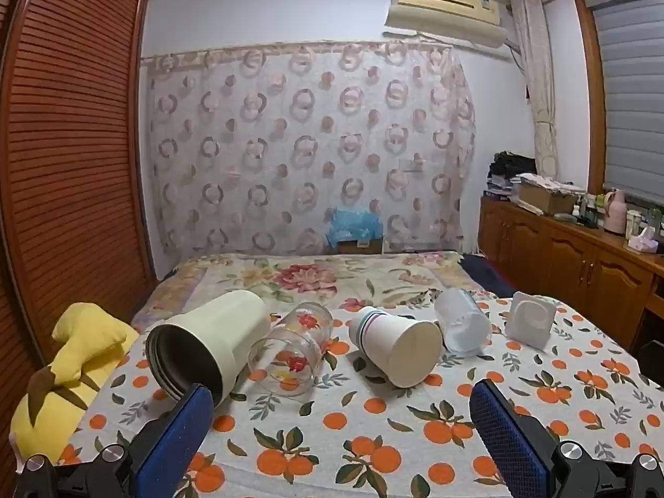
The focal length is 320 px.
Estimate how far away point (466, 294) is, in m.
0.39
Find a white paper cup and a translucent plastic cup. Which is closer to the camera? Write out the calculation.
White paper cup: pixel (404, 348), depth ≈ 29.2 cm
Translucent plastic cup: pixel (283, 362), depth ≈ 35.0 cm
Comparison: 29.2 < 35.0
Closer: white paper cup
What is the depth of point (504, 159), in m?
1.94
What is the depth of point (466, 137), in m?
2.01
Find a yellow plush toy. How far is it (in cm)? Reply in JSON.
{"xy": [95, 340], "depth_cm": 45.8}
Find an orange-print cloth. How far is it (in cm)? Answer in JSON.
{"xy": [358, 496], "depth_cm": 19.9}
